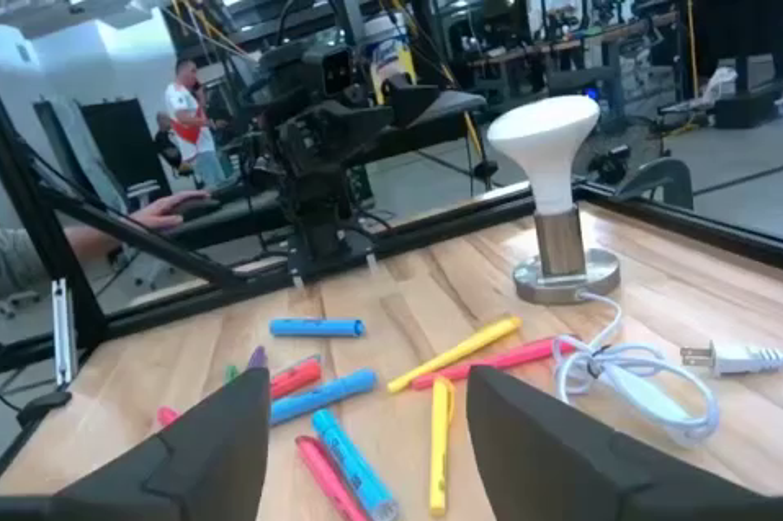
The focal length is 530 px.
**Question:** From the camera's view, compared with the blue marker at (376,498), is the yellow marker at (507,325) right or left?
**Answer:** Right.

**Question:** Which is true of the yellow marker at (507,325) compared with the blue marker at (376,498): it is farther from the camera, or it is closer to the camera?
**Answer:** Farther.

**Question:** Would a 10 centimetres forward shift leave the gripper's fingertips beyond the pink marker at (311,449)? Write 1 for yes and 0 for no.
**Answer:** 0

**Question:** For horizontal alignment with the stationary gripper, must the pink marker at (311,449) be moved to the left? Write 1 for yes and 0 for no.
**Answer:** 0

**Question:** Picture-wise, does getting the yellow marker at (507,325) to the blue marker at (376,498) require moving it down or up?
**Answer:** Down.

